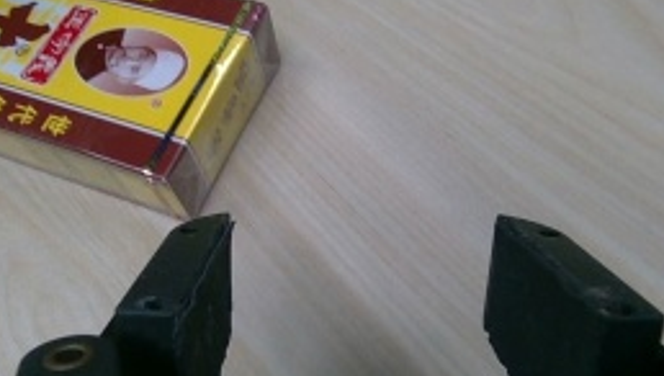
30 cm: is the box at pixel x=65, y=60 farther than that from the camera? Reply YES or NO.
NO
What is the depth value of the point at x=88, y=312 in cm?
14.3 cm
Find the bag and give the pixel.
not visible
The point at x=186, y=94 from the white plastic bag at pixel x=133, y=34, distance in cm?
not in this picture
